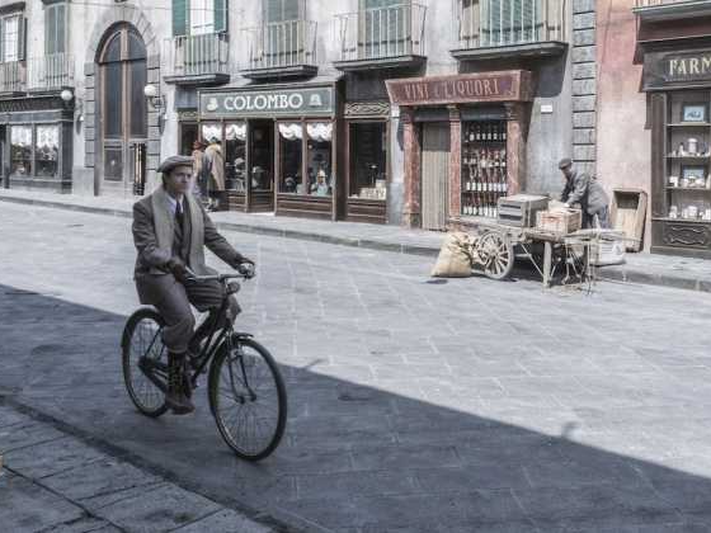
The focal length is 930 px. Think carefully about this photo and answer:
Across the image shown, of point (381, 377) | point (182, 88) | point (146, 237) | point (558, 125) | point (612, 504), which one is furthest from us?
point (182, 88)

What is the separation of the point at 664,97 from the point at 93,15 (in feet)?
63.0

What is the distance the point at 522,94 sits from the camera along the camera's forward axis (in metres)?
17.1

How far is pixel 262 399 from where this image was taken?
4861 millimetres

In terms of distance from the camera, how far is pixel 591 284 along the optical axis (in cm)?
1231

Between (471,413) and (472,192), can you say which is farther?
(472,192)

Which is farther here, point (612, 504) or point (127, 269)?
point (127, 269)

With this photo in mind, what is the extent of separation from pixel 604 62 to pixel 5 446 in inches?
529

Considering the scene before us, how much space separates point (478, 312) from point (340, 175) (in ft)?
38.3

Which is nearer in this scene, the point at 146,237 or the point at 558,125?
the point at 146,237

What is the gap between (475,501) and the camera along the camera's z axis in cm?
433

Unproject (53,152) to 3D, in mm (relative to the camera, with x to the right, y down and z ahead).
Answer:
(-9662, -3642, 30082)

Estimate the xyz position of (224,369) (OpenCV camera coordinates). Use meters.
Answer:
(-0.71, 0.56, 5.03)

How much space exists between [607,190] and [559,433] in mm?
11372

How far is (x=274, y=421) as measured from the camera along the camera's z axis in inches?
190

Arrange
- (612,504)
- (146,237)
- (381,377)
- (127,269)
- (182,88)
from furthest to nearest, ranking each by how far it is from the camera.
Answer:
1. (182,88)
2. (127,269)
3. (381,377)
4. (146,237)
5. (612,504)

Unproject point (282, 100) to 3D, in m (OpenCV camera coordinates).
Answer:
(-1.71, -3.87, 21.85)

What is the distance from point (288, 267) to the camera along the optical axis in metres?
13.6

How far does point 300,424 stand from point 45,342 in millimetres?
3285

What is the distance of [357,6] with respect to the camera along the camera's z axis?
66.6ft

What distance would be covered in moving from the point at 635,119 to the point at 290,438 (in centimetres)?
1201

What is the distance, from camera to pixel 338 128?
2089 cm

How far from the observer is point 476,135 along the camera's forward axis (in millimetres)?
18336
